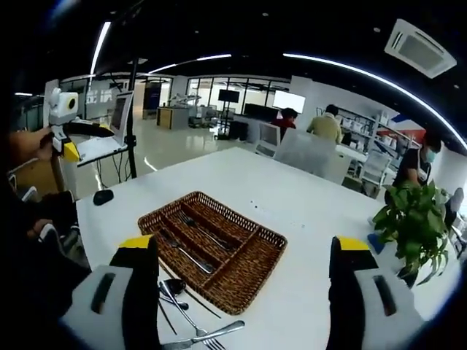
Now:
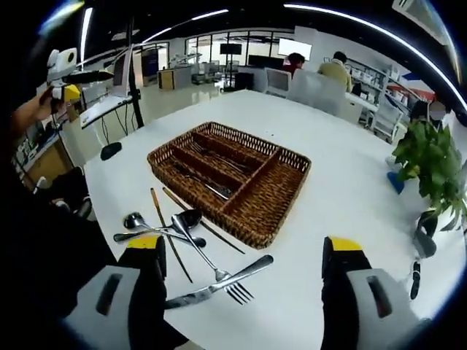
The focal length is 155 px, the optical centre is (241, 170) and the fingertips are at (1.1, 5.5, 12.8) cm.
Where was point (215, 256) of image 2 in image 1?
[196, 317]
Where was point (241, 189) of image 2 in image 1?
[220, 268]
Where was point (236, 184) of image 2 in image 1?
[216, 262]
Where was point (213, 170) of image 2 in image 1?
[197, 247]
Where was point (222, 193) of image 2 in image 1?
[204, 267]
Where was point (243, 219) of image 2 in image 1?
[221, 290]
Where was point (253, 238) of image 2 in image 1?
[228, 309]
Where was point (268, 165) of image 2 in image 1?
[247, 245]
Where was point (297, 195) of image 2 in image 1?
[271, 270]
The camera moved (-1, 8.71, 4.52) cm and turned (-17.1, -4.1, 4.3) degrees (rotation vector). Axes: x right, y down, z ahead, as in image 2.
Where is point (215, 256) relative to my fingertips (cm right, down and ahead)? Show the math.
Match in image 1: (196, 317)
Lens distortion: too large to triangulate
Depth by eye ≈ 23.2 cm
Right of the camera ≈ -4.6 cm
Down from the camera ≈ 14.8 cm
From the fingertips = (right, down, depth) - fingertips = (-4.6, 14.8, 23.2) - (1.1, 5.5, 12.8) = (-5.7, 9.3, 10.4) cm
If I closed now, would that point be between the fingertips? no
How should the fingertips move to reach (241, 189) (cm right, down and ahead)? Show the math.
Match in image 1: (220, 268)
Lens distortion: too large to triangulate
Depth by eye ≈ 28.7 cm
Right of the camera = (x - centre x) × depth / focal length = (241 - 241) × 28.7 / 155 = 0.0 cm
Down from the camera = (y - centre y) × depth / focal length = (189 - 170) × 28.7 / 155 = 3.5 cm
From the fingertips = (right, down, depth) - fingertips = (0.0, 3.5, 28.7) - (1.1, 5.5, 12.8) = (-1.1, -2.0, 15.9) cm
If I closed now, would that point be between the fingertips? no
